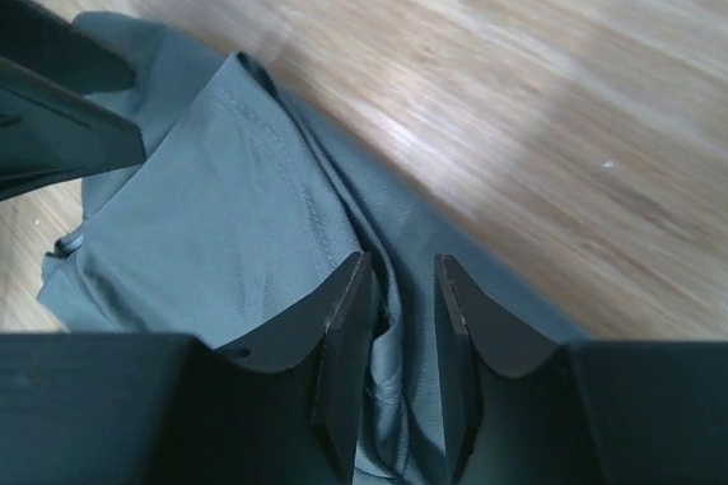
Is the pointing axis of your fingers within 3 cm of the cloth at (252, 195)? Return a boolean. -> False
Quick check: fingertips to the cloth at (252, 195), along the approach axis, how far, in centimetres? A rough figure will do. Digits only. -> 4
